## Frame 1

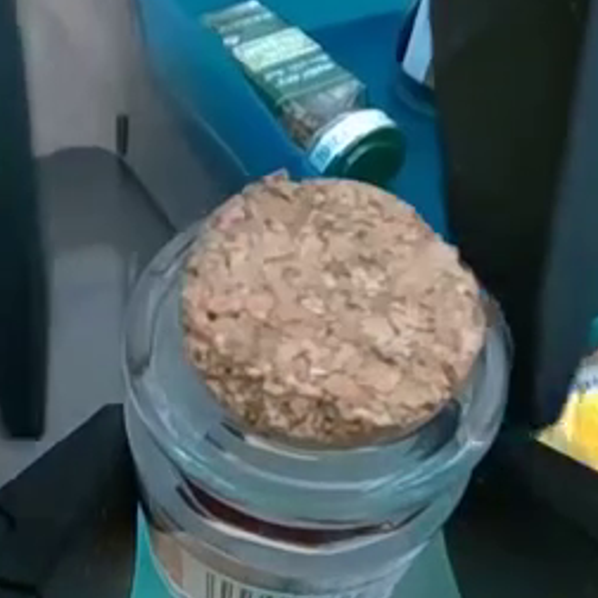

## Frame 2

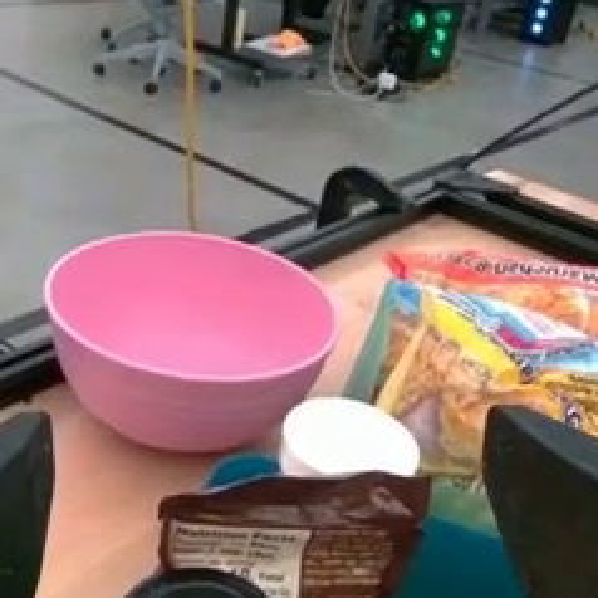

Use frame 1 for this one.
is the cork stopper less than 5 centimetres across Yes
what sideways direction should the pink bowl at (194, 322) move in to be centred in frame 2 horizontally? Right
